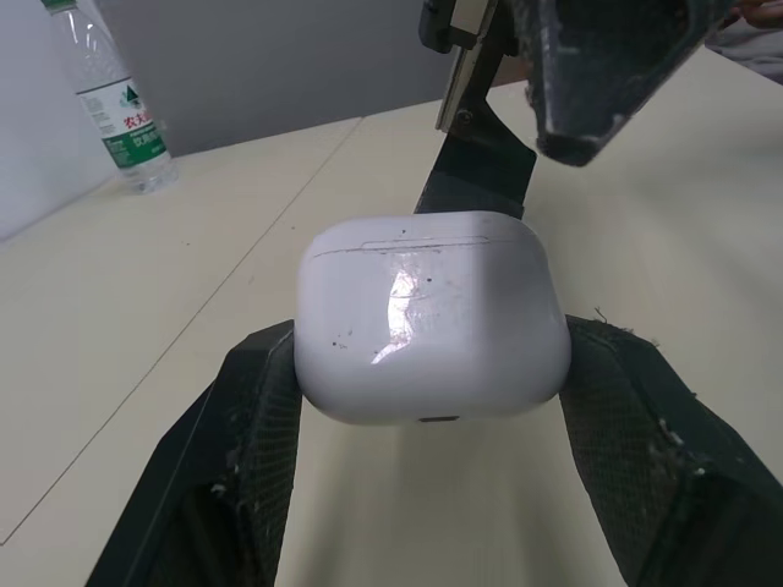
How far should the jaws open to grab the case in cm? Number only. 4.9
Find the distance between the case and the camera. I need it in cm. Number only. 8.1
